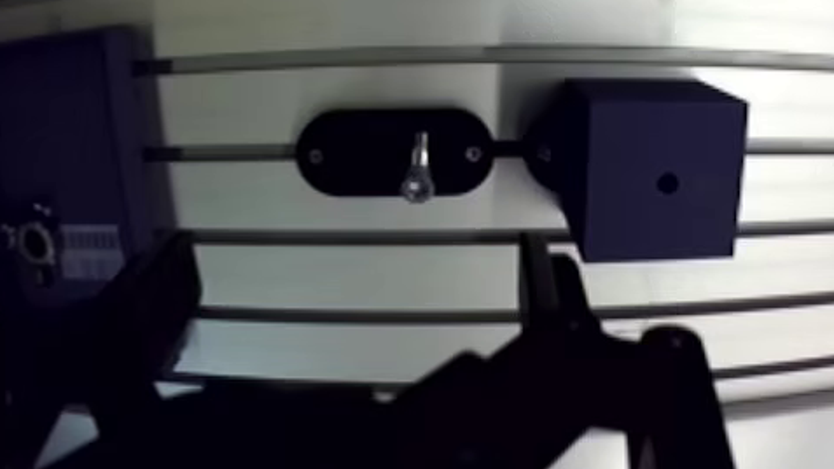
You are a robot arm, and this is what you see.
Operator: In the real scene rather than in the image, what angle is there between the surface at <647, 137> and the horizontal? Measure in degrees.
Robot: 1
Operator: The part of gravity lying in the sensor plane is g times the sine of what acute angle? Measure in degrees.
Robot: 21
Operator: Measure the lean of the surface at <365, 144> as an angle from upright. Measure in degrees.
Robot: 76
